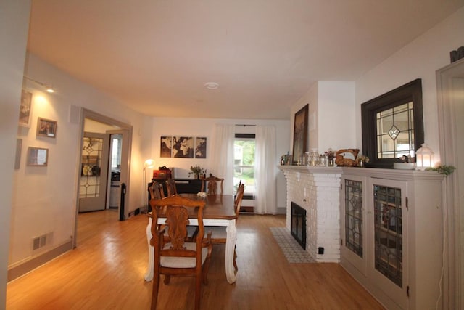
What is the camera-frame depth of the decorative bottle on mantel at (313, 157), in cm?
285.7
